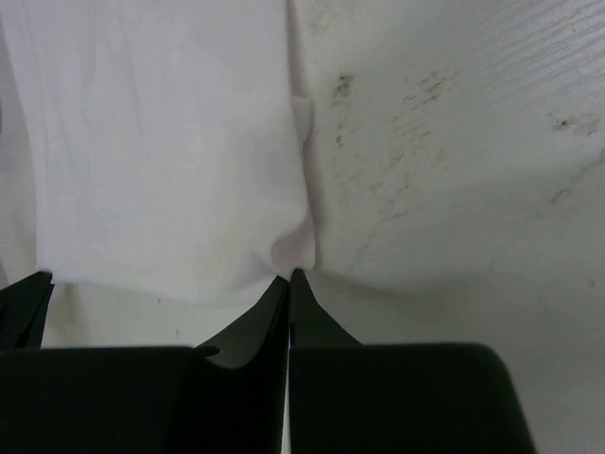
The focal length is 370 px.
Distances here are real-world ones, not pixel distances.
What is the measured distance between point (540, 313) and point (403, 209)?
0.050 metres

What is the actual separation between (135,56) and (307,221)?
0.145m

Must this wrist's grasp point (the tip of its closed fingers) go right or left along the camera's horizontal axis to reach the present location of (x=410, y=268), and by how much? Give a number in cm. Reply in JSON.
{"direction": "right", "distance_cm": 4.1}

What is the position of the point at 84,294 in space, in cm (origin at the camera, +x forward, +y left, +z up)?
(36.5, 21.8, -6.4)

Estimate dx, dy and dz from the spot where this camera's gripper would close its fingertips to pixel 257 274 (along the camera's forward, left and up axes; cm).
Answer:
(3.1, 1.7, -0.2)

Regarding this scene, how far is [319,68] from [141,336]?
0.834ft

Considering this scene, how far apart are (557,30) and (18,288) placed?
0.431 meters

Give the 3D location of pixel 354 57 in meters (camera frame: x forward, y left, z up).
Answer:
(0.124, -0.017, 0.058)

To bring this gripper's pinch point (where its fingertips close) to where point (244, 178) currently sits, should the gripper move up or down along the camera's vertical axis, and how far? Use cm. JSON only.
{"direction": "up", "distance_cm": 4.3}

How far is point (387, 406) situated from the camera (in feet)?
0.099

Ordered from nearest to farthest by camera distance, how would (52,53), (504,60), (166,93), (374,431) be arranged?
(374,431)
(504,60)
(166,93)
(52,53)

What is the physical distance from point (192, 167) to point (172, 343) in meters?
0.133

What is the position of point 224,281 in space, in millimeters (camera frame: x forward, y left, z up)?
(196, 42, -27)

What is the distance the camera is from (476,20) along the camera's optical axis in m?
0.098

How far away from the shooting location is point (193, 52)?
175 mm

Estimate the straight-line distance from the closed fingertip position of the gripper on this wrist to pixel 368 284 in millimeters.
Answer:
30

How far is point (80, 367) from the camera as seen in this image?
0.033 metres

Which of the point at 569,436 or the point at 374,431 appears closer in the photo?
the point at 374,431

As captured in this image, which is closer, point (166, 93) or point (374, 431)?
point (374, 431)

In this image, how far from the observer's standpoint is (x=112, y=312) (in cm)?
32.6

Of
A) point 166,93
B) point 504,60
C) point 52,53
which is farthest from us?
point 52,53

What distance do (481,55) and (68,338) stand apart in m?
0.507

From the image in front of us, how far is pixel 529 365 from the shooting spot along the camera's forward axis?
0.109 meters

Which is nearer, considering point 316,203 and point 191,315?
point 316,203

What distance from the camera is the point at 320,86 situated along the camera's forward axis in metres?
0.134

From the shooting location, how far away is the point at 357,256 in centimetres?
14.1

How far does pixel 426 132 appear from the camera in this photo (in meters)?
0.114
